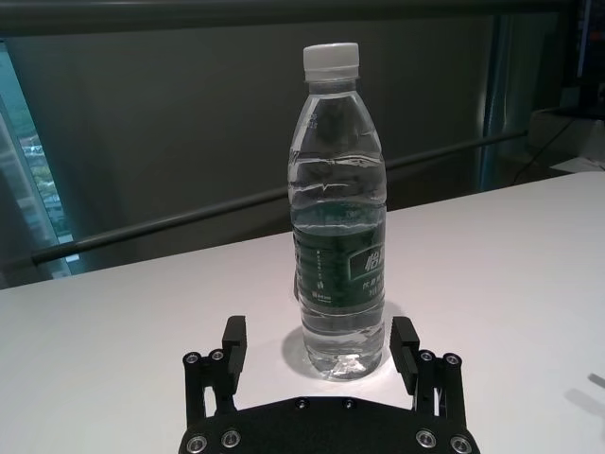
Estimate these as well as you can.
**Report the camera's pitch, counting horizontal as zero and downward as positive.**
25°

